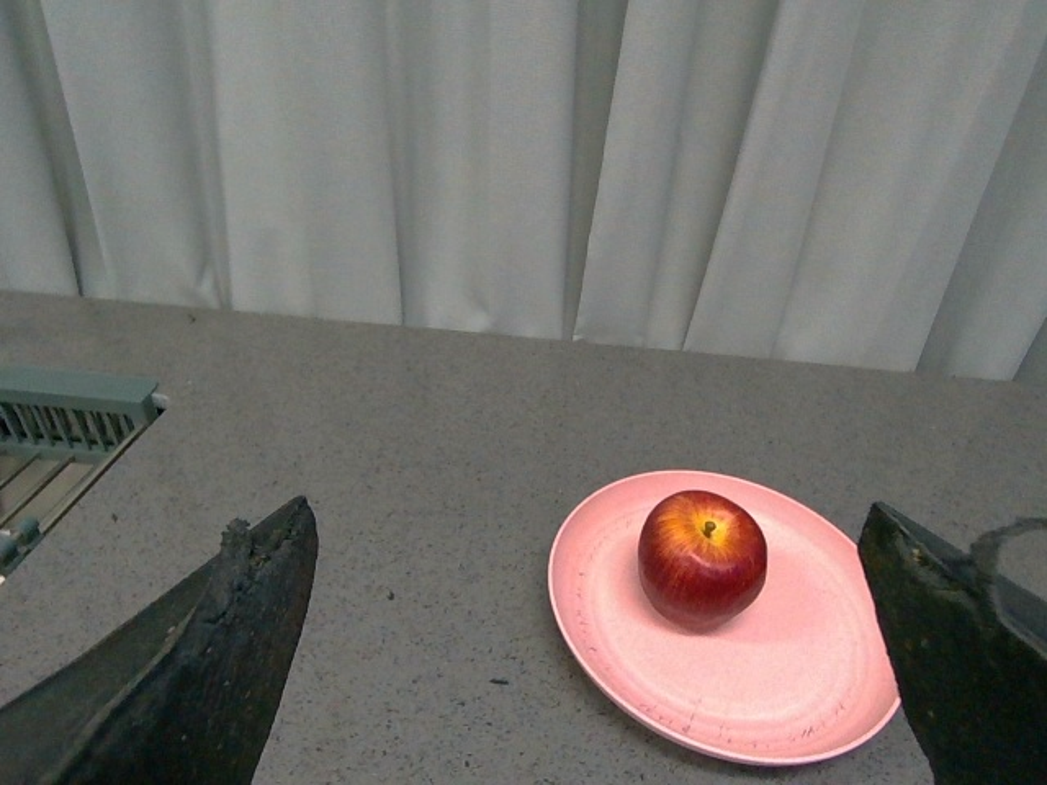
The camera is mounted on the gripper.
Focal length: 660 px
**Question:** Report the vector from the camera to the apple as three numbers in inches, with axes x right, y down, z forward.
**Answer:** (4.3, 3.4, 15.4)

